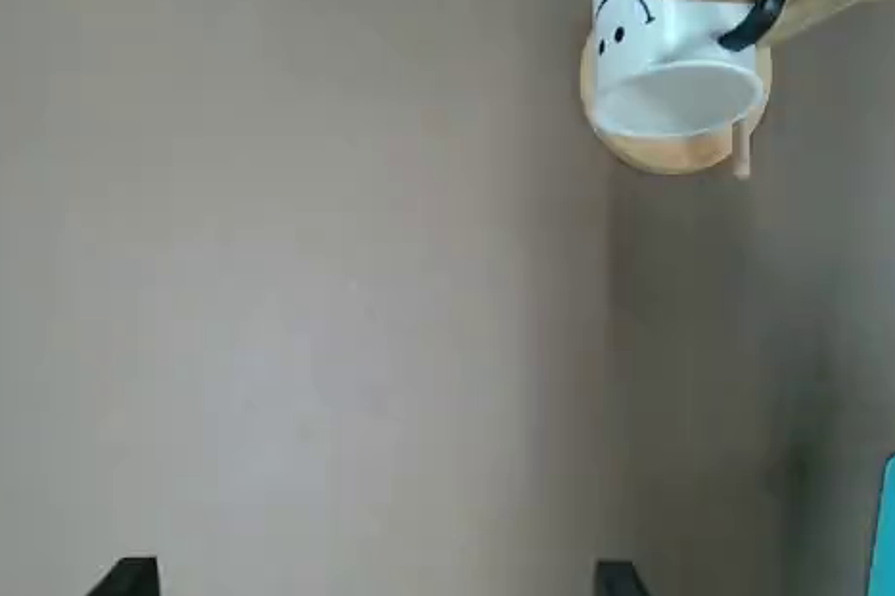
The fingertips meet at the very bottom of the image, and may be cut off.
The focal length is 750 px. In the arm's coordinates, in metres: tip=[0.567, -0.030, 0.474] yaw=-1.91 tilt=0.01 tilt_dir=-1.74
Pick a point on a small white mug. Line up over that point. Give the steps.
Small white mug: at (679, 33)
Where the gripper would land: (415, 320)
Gap right in the picture ≈ 0.145 m
Gap up in the picture ≈ 0.176 m
Picture right, in the arm's axes = (cos(yaw), sin(yaw)) = (cos(-1.91), sin(-1.91)) = (-0.333, -0.943)
Picture up, in the arm's axes = (-sin(yaw), cos(yaw)) = (0.943, -0.333)
Move = gap right × picture right + gap up × picture up = 0.145 × (-0.333, -0.943) + 0.176 × (0.943, -0.333) = (0.118, -0.195) m
New position = tip + move = (0.567, -0.030) + (0.118, -0.195) = (0.685, -0.225) m
Distance to move = √(0.118² + (-0.195)²) = 0.228 m
Lined up before the move (within 0.02 m)? 0.228 ≥ 0.02, so no
